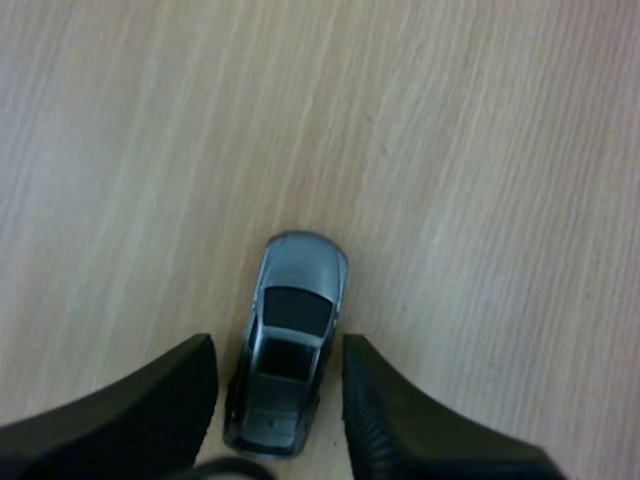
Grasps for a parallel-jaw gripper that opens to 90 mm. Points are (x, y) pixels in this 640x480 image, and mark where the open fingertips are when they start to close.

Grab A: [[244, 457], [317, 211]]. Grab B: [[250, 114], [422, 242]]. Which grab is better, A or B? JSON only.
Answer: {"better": "A", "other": "misses"}

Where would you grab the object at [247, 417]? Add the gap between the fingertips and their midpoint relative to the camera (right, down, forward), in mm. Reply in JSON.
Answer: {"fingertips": [[213, 320], [362, 351]], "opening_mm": 48, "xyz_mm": [-11, 29, 123]}

